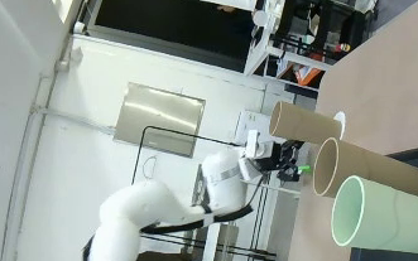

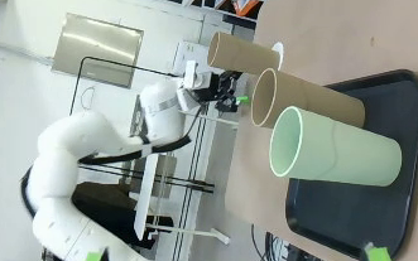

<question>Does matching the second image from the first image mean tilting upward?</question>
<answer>no</answer>
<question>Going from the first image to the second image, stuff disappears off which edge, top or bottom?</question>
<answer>top</answer>
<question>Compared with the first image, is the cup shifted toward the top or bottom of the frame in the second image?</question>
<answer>top</answer>
